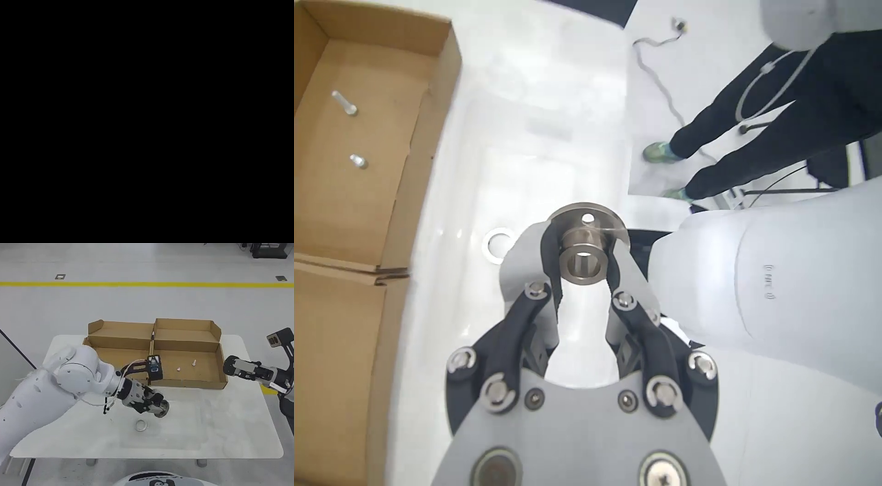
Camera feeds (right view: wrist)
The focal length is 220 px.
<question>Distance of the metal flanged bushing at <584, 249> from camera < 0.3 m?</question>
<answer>yes</answer>
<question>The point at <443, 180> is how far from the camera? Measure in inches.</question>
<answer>11.8 in</answer>
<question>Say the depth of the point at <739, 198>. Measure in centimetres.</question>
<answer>131.9 cm</answer>
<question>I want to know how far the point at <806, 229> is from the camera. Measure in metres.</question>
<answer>0.224 m</answer>
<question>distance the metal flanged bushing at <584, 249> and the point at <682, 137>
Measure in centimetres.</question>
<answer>115.3 cm</answer>
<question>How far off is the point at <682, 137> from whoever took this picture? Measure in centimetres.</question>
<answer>102.8 cm</answer>
